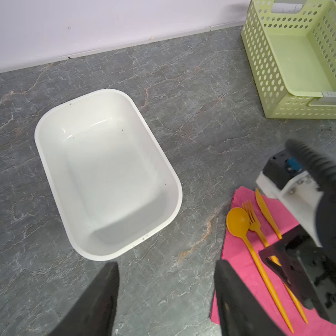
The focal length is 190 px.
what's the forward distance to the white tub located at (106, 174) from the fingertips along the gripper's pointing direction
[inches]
9.3
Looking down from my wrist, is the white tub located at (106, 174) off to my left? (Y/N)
Y.
